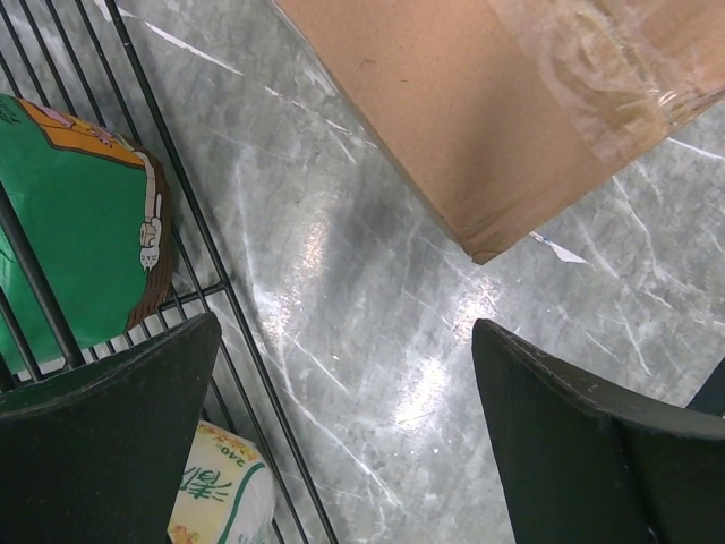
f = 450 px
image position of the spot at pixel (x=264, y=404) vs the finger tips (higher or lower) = lower
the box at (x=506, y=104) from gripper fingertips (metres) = 0.09
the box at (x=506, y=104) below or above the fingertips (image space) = above
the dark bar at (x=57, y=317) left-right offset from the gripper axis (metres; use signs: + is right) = -0.09
